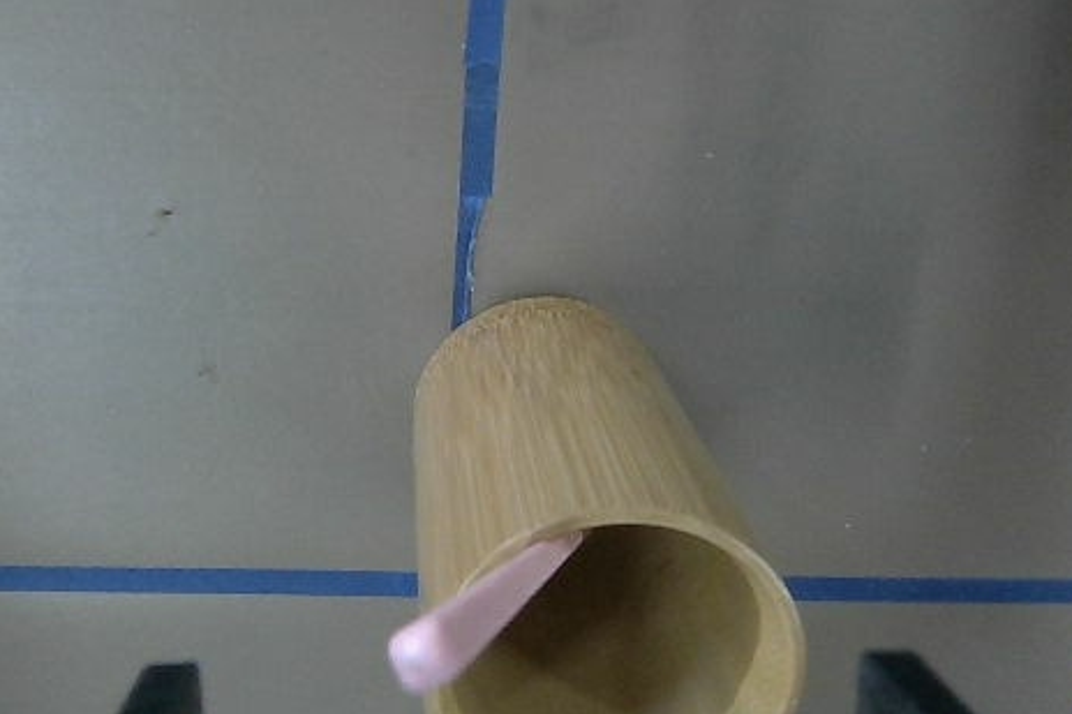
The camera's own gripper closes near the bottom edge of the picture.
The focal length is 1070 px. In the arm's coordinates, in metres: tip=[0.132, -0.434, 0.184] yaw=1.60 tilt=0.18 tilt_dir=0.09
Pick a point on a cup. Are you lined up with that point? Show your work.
Cup: at (636, 689)
Spot straight below the gripper: (489, 416)
Error right in the image ≈ 0.036 m
Error up in the image ≈ -0.071 m
Image right, in the arm's axes = (cos(yaw), sin(yaw)) = (cos(1.60), sin(1.60)) = (-0.029, 1.000)
Image up, in the arm's axes = (-sin(yaw), cos(yaw)) = (-1.000, -0.029)
Move = error right × image right + error up × image up = 0.036 × (-0.029, 1.000) + (-0.071) × (-1.000, -0.029) = (0.070, 0.038) m
New position = tip + move = (0.132, -0.434) + (0.070, 0.038) = (0.202, -0.396) m
Length of the move = √(0.070² + 0.038²) = 0.080 m
Lined up (within 0.02 m)? 0.080 ≥ 0.02, so no
